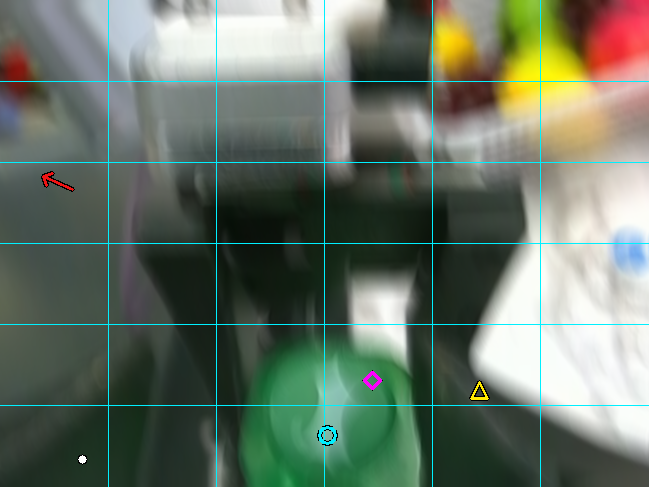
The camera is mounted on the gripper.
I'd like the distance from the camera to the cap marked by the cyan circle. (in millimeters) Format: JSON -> {"estimate_mm": 130}
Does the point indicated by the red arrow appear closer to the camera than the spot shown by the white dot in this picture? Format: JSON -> {"estimate": false}
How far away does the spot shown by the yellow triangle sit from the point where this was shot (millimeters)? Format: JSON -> {"estimate_mm": 103}
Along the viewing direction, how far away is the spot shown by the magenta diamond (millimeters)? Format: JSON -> {"estimate_mm": 133}
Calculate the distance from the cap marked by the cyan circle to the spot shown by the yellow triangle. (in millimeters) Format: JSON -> {"estimate_mm": 39}
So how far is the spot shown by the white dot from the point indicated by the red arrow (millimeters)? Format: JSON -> {"estimate_mm": 791}
